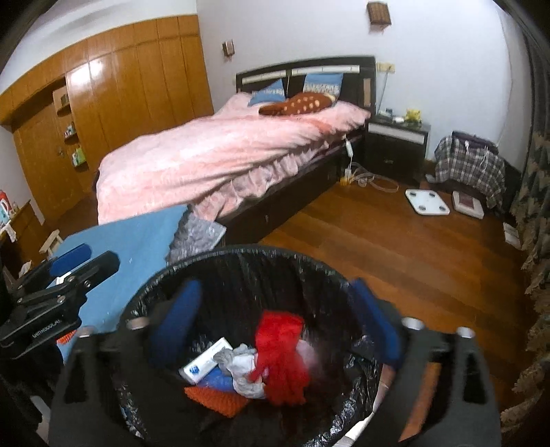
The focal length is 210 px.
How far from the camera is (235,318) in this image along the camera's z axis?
0.35 meters

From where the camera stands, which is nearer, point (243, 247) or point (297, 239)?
point (243, 247)

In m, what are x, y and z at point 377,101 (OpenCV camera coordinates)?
(0.901, -1.104, 1.476)

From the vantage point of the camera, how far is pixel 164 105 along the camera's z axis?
2.54 meters

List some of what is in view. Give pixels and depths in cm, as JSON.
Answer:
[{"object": "bin", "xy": [213, 261], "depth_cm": 34.1}]

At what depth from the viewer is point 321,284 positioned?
0.29m

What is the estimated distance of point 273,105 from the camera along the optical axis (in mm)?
1442

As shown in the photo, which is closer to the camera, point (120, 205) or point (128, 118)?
point (120, 205)

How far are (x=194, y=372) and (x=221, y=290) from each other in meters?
0.16

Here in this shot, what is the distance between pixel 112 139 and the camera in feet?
7.05

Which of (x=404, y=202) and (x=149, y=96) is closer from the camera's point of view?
(x=404, y=202)

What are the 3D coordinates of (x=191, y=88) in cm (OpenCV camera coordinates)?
(-137.9, -224.9, 271.5)

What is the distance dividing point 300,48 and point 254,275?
2343 mm

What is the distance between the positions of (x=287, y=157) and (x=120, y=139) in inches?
107.81

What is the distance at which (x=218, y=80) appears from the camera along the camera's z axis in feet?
8.82

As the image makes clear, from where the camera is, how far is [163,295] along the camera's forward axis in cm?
28.9

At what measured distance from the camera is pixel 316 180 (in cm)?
129.9

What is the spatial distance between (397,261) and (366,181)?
808 mm
